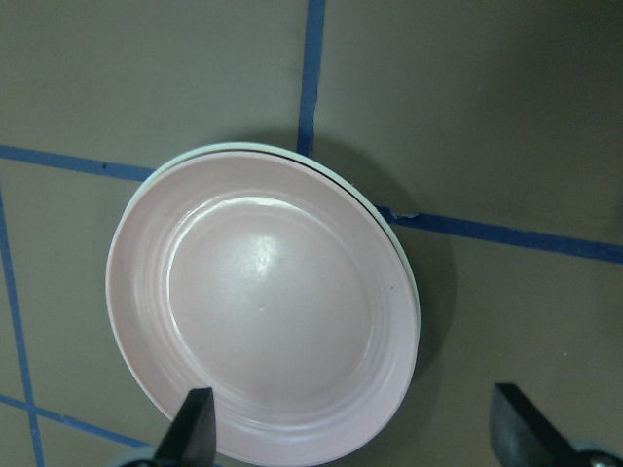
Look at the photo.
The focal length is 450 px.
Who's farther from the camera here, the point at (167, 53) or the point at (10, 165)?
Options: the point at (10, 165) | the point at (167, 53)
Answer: the point at (10, 165)
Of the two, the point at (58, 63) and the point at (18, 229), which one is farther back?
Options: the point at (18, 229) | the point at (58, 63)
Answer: the point at (18, 229)
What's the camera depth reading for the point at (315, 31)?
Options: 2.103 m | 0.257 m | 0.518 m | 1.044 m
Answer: 0.257 m
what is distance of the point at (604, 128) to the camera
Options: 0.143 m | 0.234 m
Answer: 0.234 m
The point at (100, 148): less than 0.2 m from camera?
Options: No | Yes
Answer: No
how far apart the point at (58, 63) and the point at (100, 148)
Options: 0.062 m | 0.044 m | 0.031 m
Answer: 0.062 m
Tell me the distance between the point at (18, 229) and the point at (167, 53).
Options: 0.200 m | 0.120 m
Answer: 0.200 m
